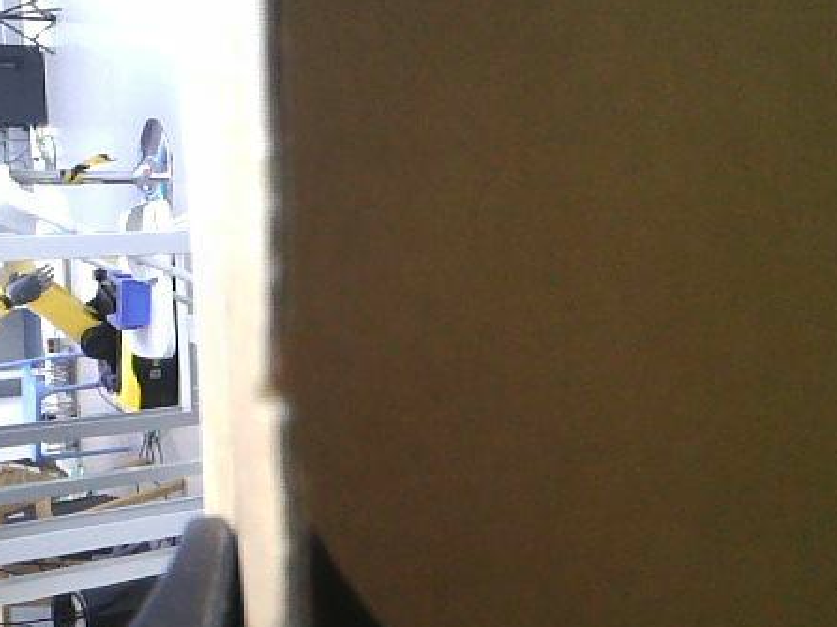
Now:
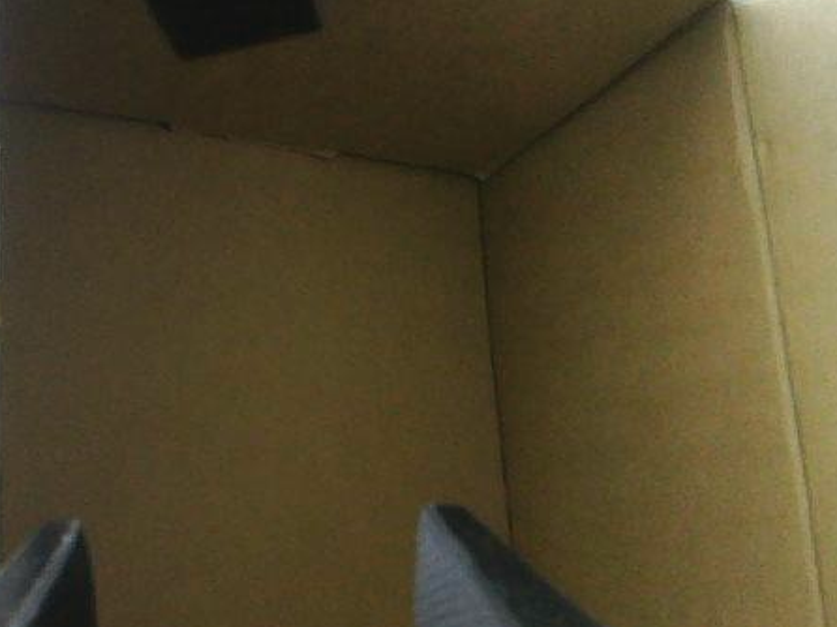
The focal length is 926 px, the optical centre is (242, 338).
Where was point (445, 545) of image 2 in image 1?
on the gripper
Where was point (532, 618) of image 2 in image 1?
on the gripper
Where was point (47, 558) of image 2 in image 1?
on the gripper
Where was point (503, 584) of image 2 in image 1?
on the gripper
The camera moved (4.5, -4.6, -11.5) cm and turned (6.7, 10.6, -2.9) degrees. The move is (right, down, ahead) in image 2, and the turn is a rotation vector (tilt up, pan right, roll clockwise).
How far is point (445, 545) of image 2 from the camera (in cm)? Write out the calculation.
Match in image 1: it moves with the camera, so can't triangulate
Depth ≈ 10.5 cm
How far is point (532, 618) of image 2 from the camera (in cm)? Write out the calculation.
Match in image 1: it moves with the camera, so can't triangulate
Depth ≈ 8.8 cm
